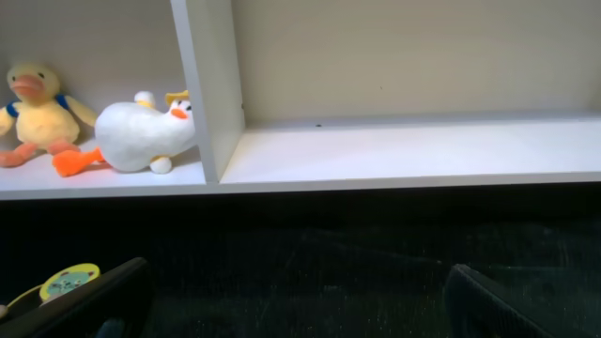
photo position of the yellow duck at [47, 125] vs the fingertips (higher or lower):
higher
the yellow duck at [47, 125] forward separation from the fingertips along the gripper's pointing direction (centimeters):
28.6
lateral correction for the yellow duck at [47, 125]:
left
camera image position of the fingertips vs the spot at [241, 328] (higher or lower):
higher
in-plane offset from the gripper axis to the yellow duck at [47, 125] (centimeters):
32.2 to the left; 5.6 down
